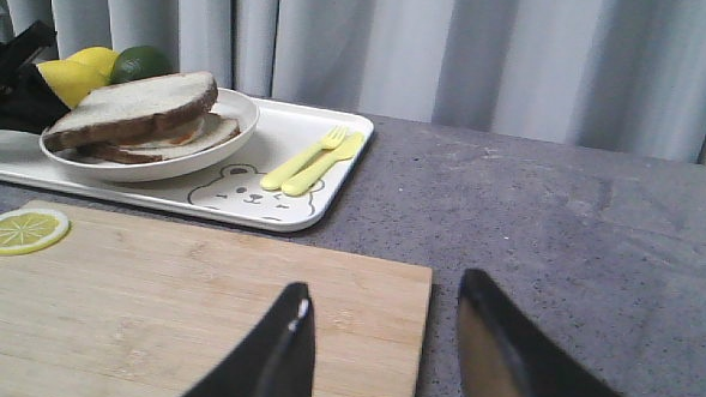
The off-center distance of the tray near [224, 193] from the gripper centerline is 5.8 in to the left.
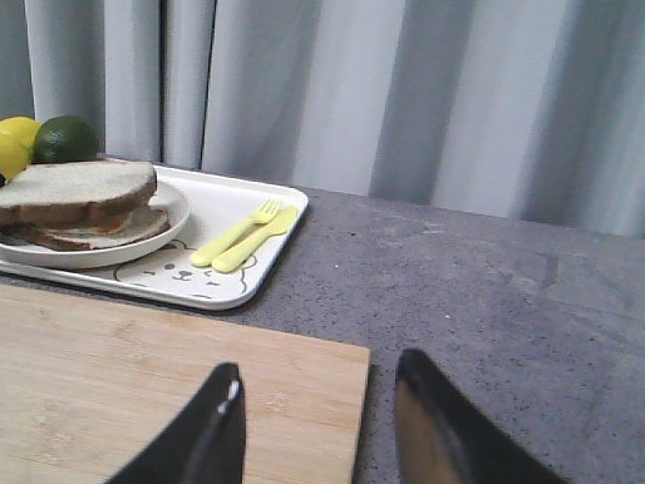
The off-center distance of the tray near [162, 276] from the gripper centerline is 5.3 in to the left.
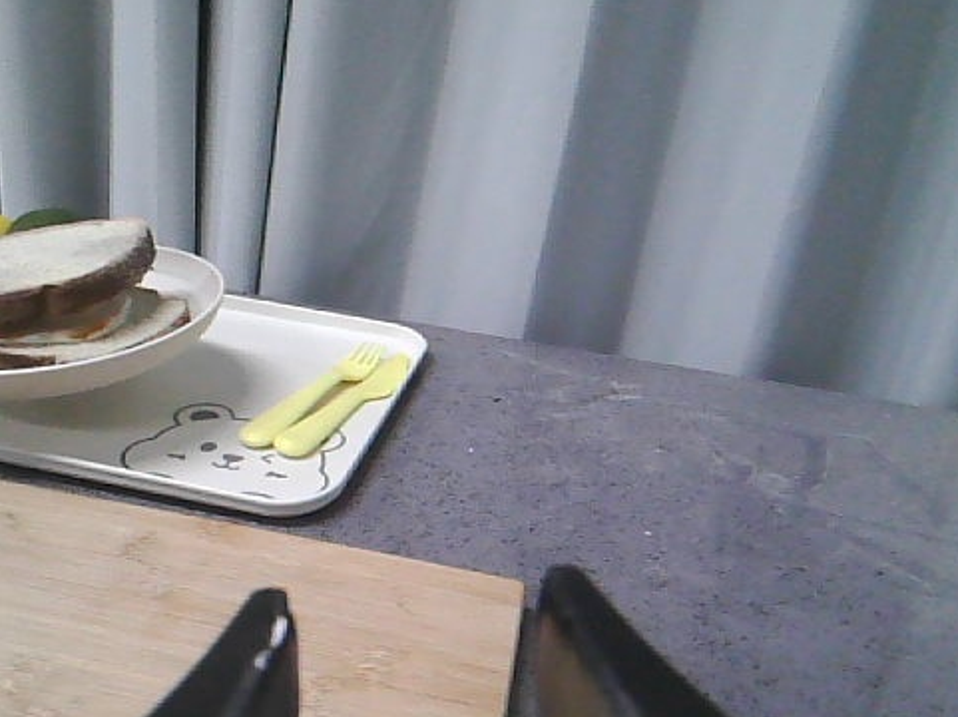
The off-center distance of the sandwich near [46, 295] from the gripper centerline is 7.6 in to the left.
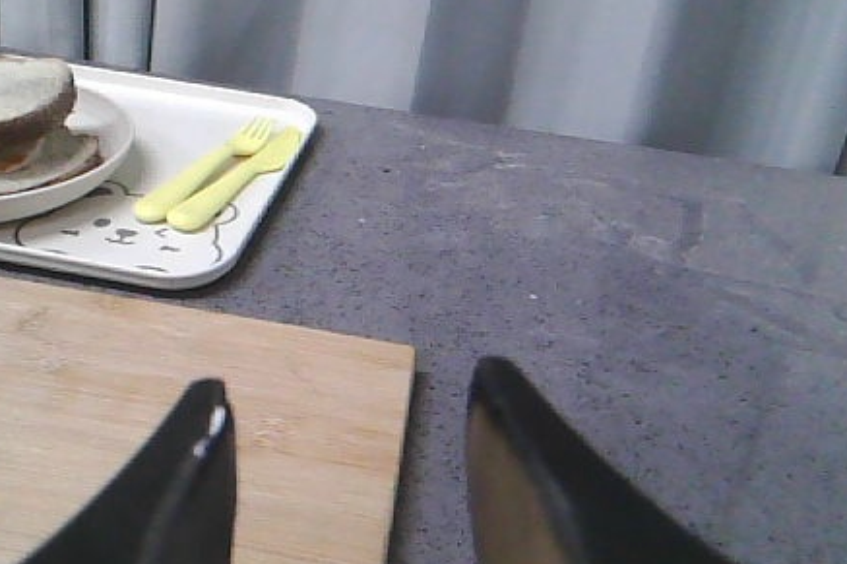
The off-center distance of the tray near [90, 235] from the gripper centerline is 5.7 in to the left.
